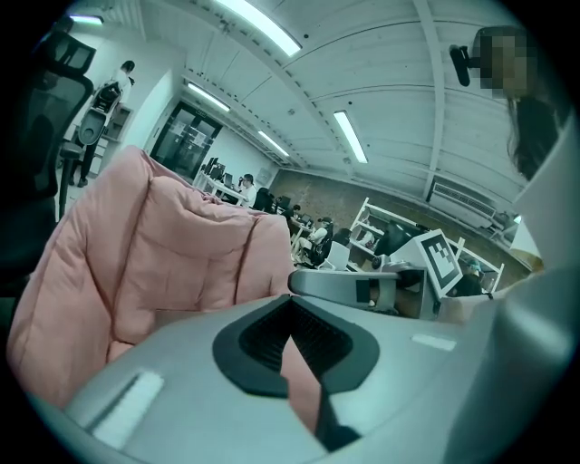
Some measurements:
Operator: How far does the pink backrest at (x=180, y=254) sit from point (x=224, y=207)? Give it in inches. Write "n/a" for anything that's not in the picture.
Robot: about 8.2 in
